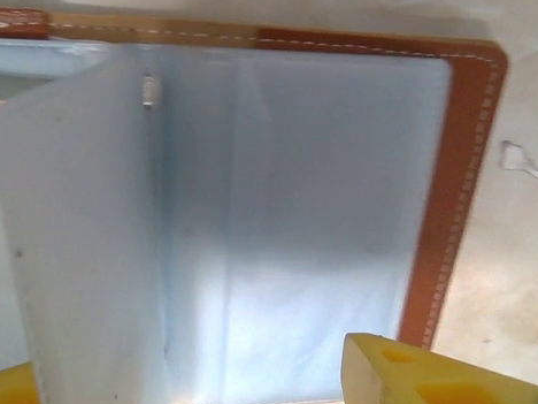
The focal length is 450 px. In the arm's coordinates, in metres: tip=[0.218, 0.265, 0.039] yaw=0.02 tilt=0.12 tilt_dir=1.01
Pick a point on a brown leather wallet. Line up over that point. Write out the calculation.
Brown leather wallet: at (476, 61)
Where the gripper would land: (235, 303)
Gap right in the image ≈ 0.055 m
Gap up in the image ≈ 0.056 m
Image right, in the arm's axes = (cos(yaw), sin(yaw)) = (cos(0.02), sin(0.02)) = (1.000, 0.020)
Image up, in the arm's axes = (-sin(yaw), cos(yaw)) = (-0.020, 1.000)
Move = gap right · image right + gap up · image up = 0.055 · (1.000, 0.020) + 0.056 · (-0.020, 1.000) = (0.054, 0.057) m
Goal = tip + move = (0.218, 0.265) + (0.054, 0.057) = (0.272, 0.322) m
Distance to move = √(0.054² + 0.057²) = 0.079 m
Lined up before moving (within 0.02 m)? 0.079 ≥ 0.02, so no
